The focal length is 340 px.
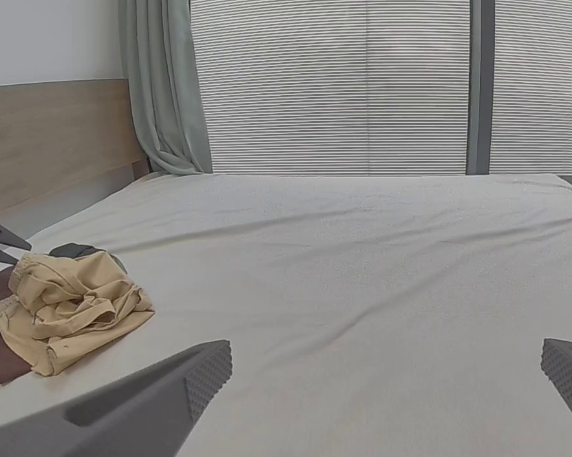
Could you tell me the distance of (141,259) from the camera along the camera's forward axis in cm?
86.1

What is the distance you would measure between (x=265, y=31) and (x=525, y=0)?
118.7 cm

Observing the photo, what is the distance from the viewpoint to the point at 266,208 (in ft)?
3.680

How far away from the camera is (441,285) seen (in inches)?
24.02

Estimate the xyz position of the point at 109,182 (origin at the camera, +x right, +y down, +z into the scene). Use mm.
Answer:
(-783, -179, 1452)

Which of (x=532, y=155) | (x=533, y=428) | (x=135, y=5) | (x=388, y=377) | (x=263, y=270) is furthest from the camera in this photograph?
(x=135, y=5)

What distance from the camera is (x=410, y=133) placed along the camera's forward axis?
4.712 ft

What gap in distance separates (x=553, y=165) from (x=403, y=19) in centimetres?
97.2

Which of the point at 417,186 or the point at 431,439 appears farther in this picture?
the point at 417,186

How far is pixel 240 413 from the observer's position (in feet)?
1.421

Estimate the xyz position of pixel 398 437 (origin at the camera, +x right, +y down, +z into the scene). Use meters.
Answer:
(0.116, 0.251, 0.353)

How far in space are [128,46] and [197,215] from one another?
936mm

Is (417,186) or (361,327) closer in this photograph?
(361,327)

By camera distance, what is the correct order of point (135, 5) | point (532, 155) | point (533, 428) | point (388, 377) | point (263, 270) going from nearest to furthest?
1. point (533, 428)
2. point (388, 377)
3. point (263, 270)
4. point (532, 155)
5. point (135, 5)

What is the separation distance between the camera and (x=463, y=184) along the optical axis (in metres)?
1.163

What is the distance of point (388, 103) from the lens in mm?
1408

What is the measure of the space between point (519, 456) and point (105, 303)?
654 millimetres

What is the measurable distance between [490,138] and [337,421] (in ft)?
4.293

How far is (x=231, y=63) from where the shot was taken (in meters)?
1.521

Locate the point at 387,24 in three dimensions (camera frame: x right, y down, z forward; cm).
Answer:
(41.2, -90.2, 126.9)

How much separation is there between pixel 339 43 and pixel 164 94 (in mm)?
834

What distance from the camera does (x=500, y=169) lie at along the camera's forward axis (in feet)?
4.120

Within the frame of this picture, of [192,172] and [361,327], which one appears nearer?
[361,327]
